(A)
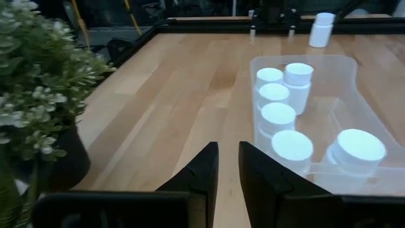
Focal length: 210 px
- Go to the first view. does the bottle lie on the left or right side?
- right
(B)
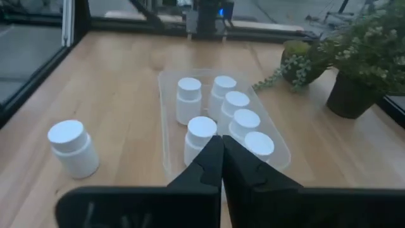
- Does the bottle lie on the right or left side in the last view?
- left
